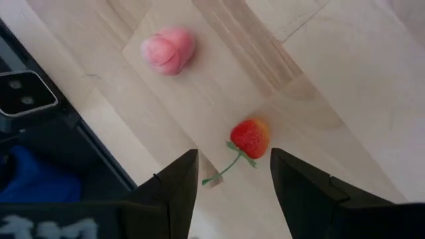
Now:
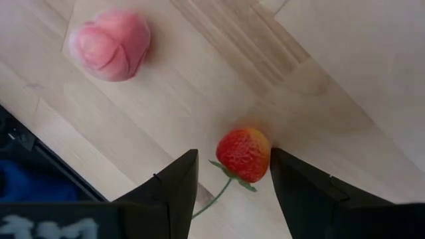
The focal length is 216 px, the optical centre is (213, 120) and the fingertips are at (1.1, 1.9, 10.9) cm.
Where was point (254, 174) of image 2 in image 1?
[256, 152]
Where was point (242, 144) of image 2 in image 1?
[250, 130]
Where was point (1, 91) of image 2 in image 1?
[63, 78]
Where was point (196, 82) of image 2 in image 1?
[221, 83]
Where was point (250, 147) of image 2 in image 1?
[256, 133]
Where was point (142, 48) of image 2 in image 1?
[188, 55]
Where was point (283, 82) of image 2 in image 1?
[283, 89]
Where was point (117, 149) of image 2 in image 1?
[149, 131]
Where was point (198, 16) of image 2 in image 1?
[230, 39]
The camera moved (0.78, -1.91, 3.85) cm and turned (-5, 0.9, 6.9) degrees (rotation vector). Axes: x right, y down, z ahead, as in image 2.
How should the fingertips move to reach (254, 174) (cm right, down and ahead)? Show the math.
Match in image 1: (256, 152)
Lens distortion: small
Corrected for the turn = (256, 152) rotated by (5, -0.9, -6.9) degrees = (255, 128)
Disparity in y = 128 - 174 = -46 px
Pixels from centre = 128 - 120 = 8 px
Depth = (focal length × move down - pixels from centre × move ahead) / disparity = (216 × (-1.91) - 8 × 3.85) / (-46) = (-412.56 - 30.8) / (-46) = -443.36 / (-46) = 9.6 cm
Right of the camera = (x - centre x) × depth / focal length = (254 - 213) × 9.6 / 216 = 1.8 cm
Down from the camera = (y - centre y) × depth / focal length = (174 - 120) × 9.6 / 216 = 2.4 cm
Offset = (right, down, depth) - fingertips = (1.8, 2.4, 9.6) - (1.1, 1.9, 10.9) = (0.7, 0.5, -1.3) cm
Between the fingers? yes
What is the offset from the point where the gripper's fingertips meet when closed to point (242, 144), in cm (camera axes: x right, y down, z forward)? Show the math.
Match in image 1: (250, 130)
Lens distortion: small
Corrected for the turn = (250, 130) rotated by (5, -0.9, -6.9) degrees = (246, 107)
Disparity in y = 107 - 144 = -37 px
Pixels from centre = 107 - 120 = -13 px
Depth = (focal length × move down - pixels from centre × move ahead) / disparity = (216 × (-1.91) - (-13) × 3.85) / (-37) = (-412.56 - (-50.05)) / (-37) = -362.51 / (-37) = 9.8 cm
Right of the camera = (x - centre x) × depth / focal length = (242 - 213) × 9.8 / 216 = 1.3 cm
Down from the camera = (y - centre y) × depth / focal length = (144 - 120) × 9.8 / 216 = 1.1 cm
Offset = (right, down, depth) - fingertips = (1.3, 1.1, 9.8) - (1.1, 1.9, 10.9) = (0.2, -0.8, -1.1) cm
Between the fingers? maybe
